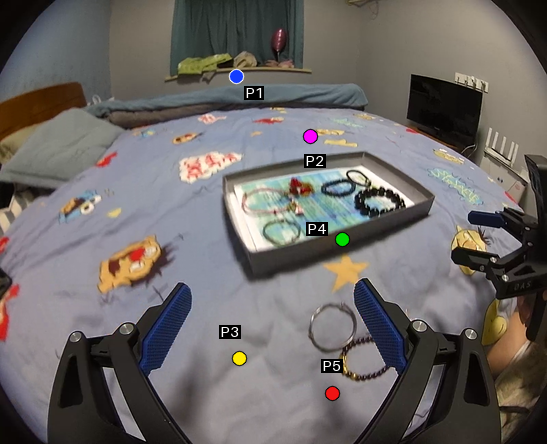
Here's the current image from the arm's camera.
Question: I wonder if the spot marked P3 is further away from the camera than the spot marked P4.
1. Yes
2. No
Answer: 2.

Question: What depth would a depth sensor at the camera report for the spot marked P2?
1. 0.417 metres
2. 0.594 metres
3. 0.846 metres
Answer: 2.

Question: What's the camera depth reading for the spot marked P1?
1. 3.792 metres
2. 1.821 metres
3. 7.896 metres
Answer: 2.

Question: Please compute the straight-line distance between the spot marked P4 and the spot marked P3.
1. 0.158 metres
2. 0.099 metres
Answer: 1.

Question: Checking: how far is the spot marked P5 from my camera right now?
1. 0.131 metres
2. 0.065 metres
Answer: 1.

